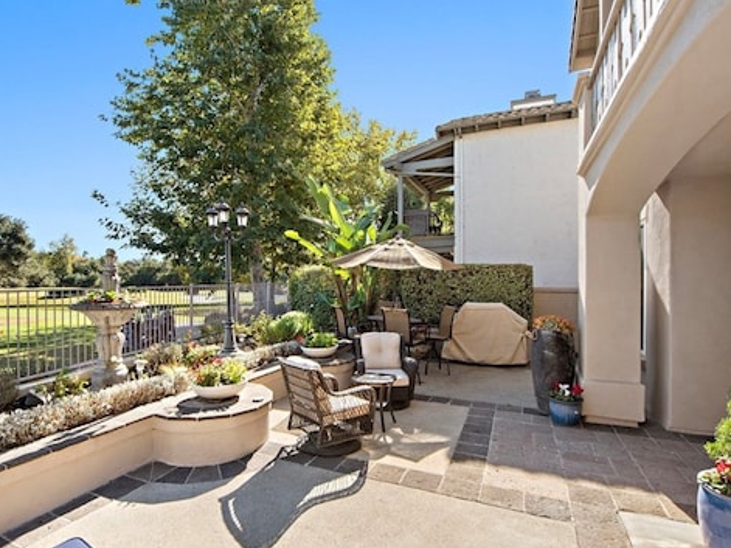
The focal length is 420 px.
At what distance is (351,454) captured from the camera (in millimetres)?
4938

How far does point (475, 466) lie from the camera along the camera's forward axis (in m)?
4.76

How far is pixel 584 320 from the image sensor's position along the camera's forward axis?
6645 millimetres

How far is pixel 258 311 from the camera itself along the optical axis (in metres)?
11.2

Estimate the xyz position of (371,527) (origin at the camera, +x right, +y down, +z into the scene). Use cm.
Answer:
(3, 213, 344)

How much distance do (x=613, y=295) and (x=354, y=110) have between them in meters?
23.1

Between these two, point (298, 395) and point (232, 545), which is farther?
point (298, 395)

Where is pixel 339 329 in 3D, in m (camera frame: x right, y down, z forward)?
(-0.64, 1.26, 9.25)

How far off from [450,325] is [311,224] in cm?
681

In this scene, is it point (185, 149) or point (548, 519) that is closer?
point (548, 519)

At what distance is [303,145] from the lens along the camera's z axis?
584 inches

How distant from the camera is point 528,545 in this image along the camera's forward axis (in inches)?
130

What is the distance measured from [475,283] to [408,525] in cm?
882

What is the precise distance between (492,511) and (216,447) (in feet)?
9.64

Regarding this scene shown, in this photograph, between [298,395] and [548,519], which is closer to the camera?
[548,519]

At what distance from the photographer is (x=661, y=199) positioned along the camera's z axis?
21.3 feet

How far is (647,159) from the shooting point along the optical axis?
186 inches

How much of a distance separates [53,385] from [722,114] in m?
7.31

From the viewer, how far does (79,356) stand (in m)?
6.06

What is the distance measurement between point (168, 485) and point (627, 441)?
18.6ft

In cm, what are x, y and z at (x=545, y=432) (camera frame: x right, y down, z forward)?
(244, 220, 595)

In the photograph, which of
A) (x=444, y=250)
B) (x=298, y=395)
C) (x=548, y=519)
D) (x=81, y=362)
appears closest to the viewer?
(x=548, y=519)

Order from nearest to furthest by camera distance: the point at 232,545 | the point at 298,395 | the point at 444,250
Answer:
the point at 232,545
the point at 298,395
the point at 444,250
